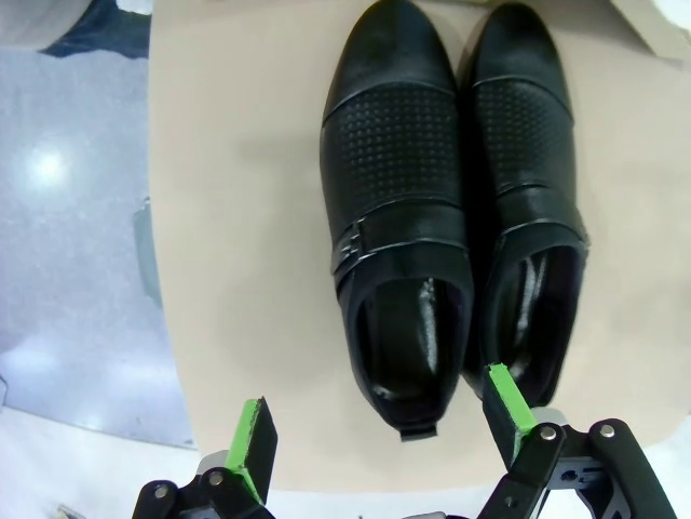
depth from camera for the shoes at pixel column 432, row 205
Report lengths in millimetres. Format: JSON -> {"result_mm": 195}
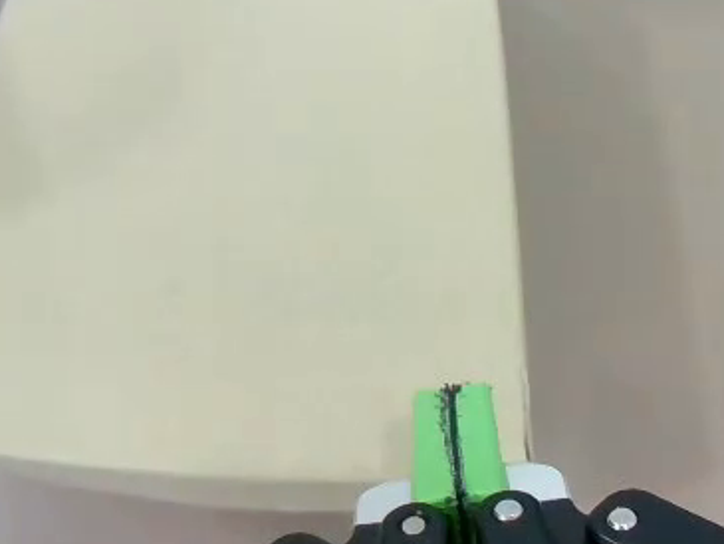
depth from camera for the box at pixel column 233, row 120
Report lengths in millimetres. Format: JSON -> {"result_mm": 259}
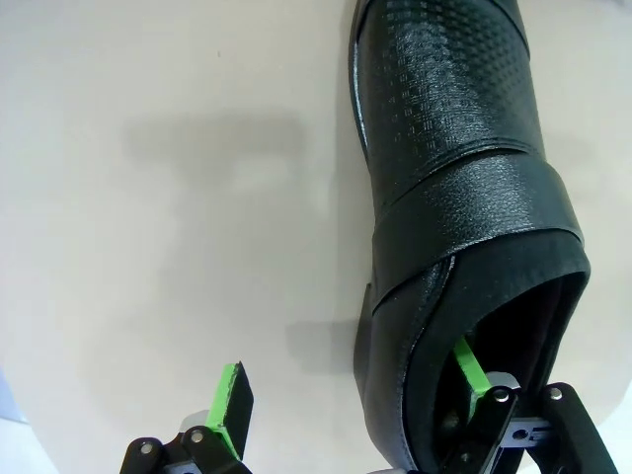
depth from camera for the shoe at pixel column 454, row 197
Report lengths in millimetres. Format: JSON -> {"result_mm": 89}
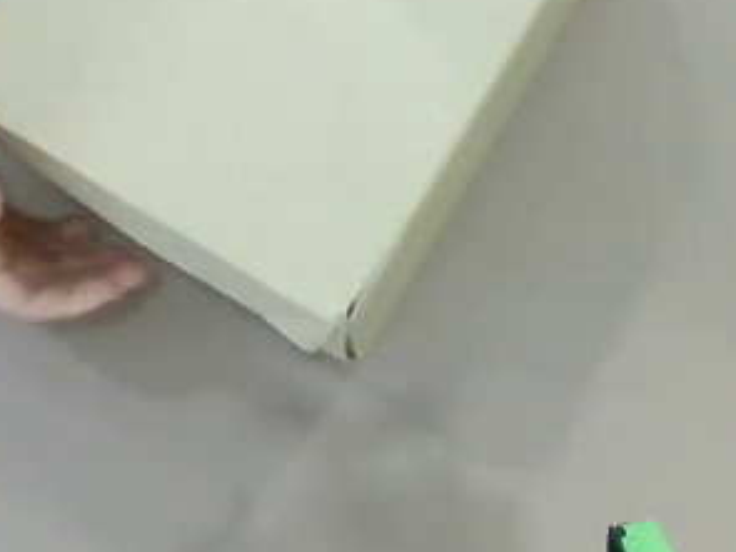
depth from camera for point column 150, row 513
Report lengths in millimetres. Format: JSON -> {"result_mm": 443}
